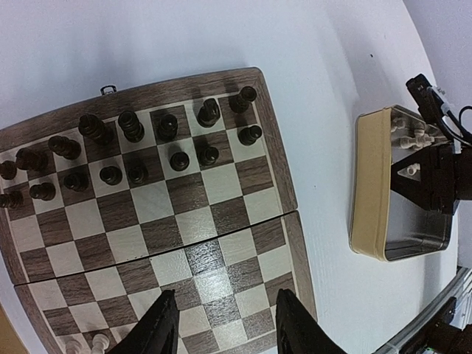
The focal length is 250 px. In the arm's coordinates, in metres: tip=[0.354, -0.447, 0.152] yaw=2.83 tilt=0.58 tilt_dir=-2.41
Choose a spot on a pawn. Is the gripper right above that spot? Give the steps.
Pawn: pixel (45, 191)
Where the gripper would land: (185, 242)
Offset right in the image ≈ -0.118 m
Offset up in the image ≈ 0.042 m
Image right, in the arm's axes = (cos(yaw), sin(yaw)) = (cos(2.83), sin(2.83)) = (-0.952, 0.307)
Image up, in the arm's axes = (-sin(yaw), cos(yaw)) = (-0.307, -0.952)
Move = offset right * image right + offset up * image up = -0.118 * (-0.952, 0.307) + 0.042 * (-0.307, -0.952) = (0.099, -0.076) m
Target = tip + move = (0.354, -0.447) + (0.099, -0.076) = (0.453, -0.523) m
Distance to move = sqrt(0.099^2 + (-0.076)^2) = 0.125 m
Lined up (within 0.02 m)? 0.125 >= 0.02, so no
